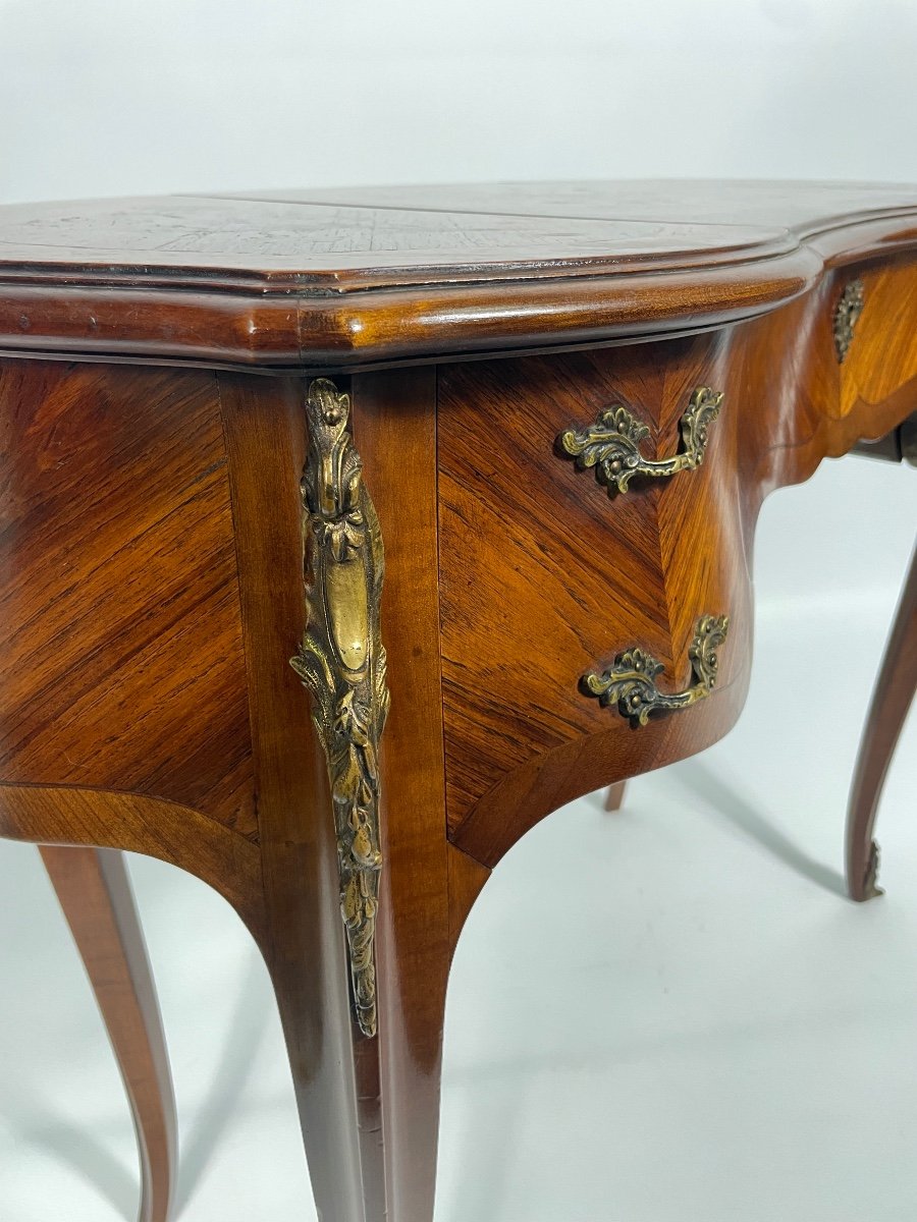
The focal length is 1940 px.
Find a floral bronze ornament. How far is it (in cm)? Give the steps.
Position in the image: (344, 666)
Edges: (325, 378), (369, 1033)
Size in pixels = √((369 − 325)² + (1033 − 378)²) = 656 px
Actual size ≈ 25.5 cm
Depth = focal length × actual size ÷ size in pixels = 1940 × 25.5 ÷ 656 = 75.4 cm
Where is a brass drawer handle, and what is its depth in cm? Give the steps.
Position in the image: (628, 436)
Edges: (564, 453), (719, 413)
Size in pixels = √((719 − 564)² + (453 − 413)²) = 160 px
Actual size ≈ 6.8 cm
Depth = focal length × actual size ÷ size in pixels = 1940 × 6.8 ÷ 160 = 82.5 cm
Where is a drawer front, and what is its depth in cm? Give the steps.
Position in the image: (585, 572)
Edges: (485, 854), (622, 348)
Size in pixels = √((622 − 485)² + (854 − 348)²) = 524 px
Actual size ≈ 22.8 cm
Depth = focal length × actual size ÷ size in pixels = 1940 × 22.8 ÷ 524 = 84.4 cm
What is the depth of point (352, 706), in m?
0.75
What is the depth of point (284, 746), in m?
0.81
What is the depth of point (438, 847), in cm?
84.5
